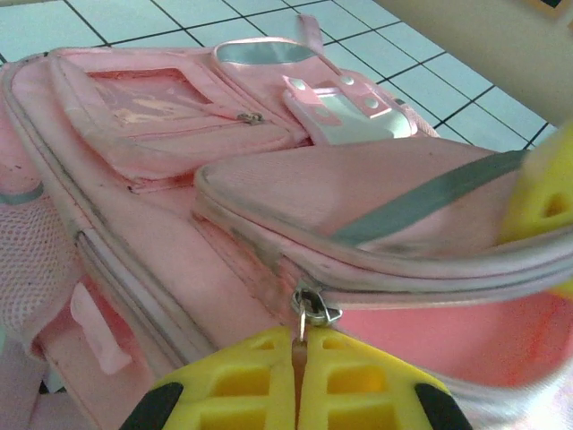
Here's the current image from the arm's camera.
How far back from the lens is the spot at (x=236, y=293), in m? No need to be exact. 0.13 m.
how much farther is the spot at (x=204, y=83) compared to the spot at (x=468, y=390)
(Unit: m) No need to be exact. 0.19 m.
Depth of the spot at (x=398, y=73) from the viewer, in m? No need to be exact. 0.52 m.
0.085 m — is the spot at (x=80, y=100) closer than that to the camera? No.
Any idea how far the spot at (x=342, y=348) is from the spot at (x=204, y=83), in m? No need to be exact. 0.25 m.
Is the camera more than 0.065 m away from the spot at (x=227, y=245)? Yes.
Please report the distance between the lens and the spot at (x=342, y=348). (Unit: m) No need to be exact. 0.08 m.
